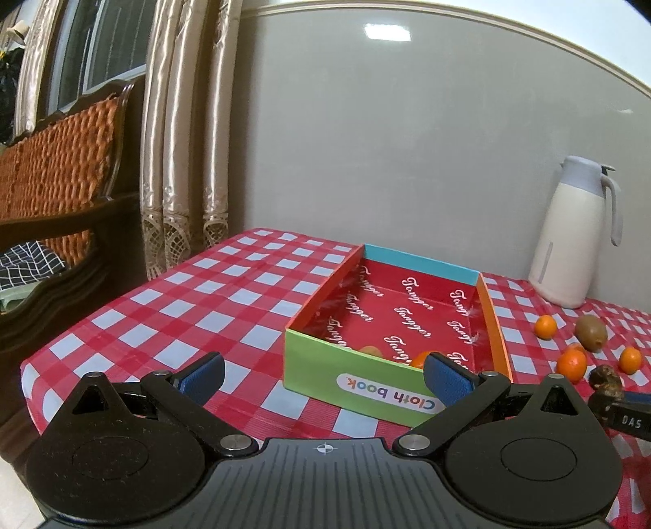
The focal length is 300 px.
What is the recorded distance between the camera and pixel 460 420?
67 mm

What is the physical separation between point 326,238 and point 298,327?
44.3 cm

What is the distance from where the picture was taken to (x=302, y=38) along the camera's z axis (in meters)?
0.49

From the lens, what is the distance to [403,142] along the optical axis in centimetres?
52.7

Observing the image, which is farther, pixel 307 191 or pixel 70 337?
pixel 307 191

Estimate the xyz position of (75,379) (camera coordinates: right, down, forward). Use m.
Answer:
(-0.211, 0.083, 0.181)

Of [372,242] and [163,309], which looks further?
[372,242]

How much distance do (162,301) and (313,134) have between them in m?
0.44

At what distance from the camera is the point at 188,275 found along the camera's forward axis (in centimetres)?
38.6

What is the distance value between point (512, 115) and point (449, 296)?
394mm

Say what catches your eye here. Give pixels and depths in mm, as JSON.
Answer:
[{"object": "cardboard box", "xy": [390, 396], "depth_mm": 190}]

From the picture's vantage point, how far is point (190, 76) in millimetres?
461

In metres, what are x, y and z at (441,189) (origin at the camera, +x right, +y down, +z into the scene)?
(0.224, -0.177, 0.537)

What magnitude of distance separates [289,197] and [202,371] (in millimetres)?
573

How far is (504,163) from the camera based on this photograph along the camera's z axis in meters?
0.48

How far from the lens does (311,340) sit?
0.19m

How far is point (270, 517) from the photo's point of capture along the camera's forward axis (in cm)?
3.9

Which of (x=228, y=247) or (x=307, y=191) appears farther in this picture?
(x=307, y=191)
